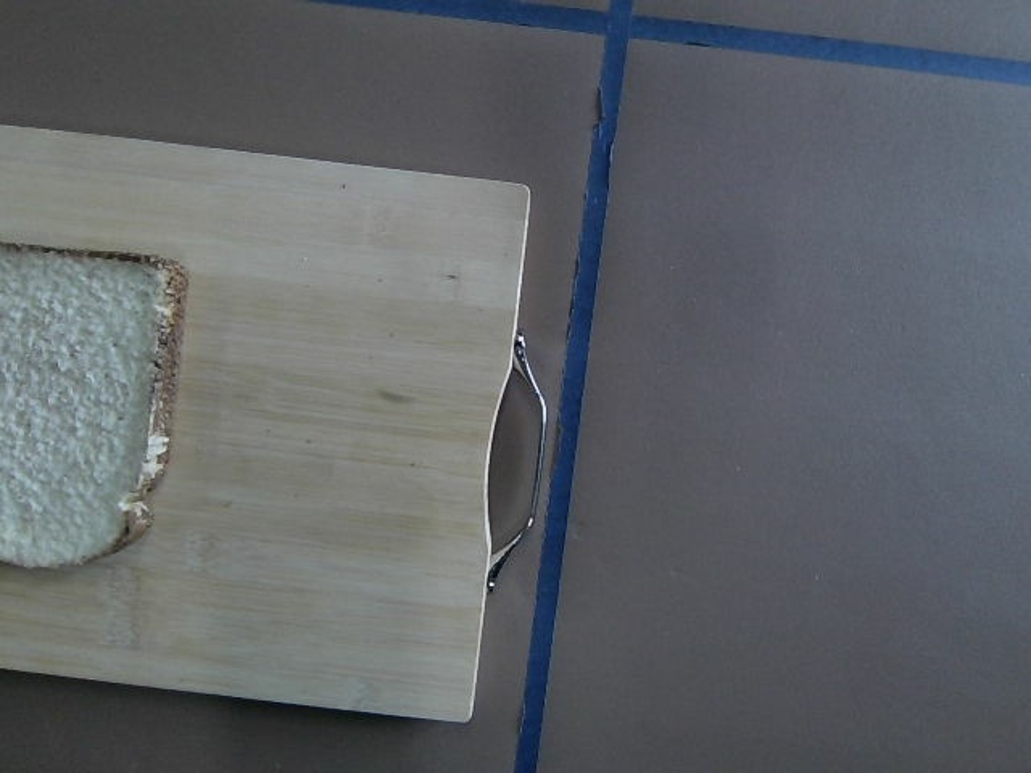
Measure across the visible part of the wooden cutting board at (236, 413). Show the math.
Actual span ≈ 24.7 cm
Edges: (205, 691), (266, 157)
Span in pixels = √((266 − 205)² + (691 − 157)²) = 537 px
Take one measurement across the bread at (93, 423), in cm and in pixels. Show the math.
Actual span ≈ 13.8 cm
Edges: (93, 252), (93, 558)
Span in pixels = 558 − 252 = 306 px
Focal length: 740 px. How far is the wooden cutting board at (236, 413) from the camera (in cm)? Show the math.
Distance = focal length × actual span / span in pixels = 740 × 24.7 / 537 = 34.0 cm
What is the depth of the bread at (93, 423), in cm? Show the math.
Distance = focal length × actual span / span in pixels = 740 × 13.8 / 306 = 33.4 cm
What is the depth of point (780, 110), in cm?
34.4
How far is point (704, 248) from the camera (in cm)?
34.6
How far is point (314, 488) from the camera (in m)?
0.339
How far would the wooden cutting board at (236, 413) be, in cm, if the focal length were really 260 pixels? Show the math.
Distance = focal length × actual span / span in pixels = 260 × 24.7 / 537 = 12.0 cm
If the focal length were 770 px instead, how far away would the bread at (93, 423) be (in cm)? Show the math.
Distance = focal length × actual span / span in pixels = 770 × 13.8 / 306 = 34.7 cm
